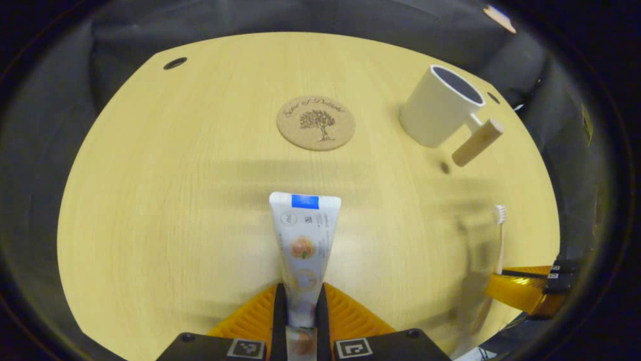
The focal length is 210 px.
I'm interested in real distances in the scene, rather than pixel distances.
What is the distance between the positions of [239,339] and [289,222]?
0.07m

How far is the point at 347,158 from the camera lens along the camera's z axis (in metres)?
0.22

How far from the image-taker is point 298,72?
27.3 cm

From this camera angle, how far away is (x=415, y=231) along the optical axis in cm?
19.7

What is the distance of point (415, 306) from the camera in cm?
16.0

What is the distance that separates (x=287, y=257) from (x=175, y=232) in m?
0.13

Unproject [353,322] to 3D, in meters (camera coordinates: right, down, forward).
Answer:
(0.020, 0.083, 0.082)

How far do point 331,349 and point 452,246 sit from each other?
0.21 m

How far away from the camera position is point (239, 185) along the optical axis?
0.18m

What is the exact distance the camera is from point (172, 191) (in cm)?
16.9

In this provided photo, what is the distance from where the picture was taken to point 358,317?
8.7 cm

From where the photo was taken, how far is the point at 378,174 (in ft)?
0.71

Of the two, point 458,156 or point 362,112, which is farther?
point 362,112

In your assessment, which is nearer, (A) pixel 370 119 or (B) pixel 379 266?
(B) pixel 379 266

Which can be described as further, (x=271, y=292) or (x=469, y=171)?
(x=469, y=171)

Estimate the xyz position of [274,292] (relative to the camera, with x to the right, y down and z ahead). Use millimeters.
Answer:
(-29, 83, 114)

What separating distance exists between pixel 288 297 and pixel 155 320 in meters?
0.17

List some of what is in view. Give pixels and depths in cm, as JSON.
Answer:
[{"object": "desktop", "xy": [159, 215], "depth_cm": 15.6}, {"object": "toothpaste", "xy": [305, 240], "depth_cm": 9.6}]
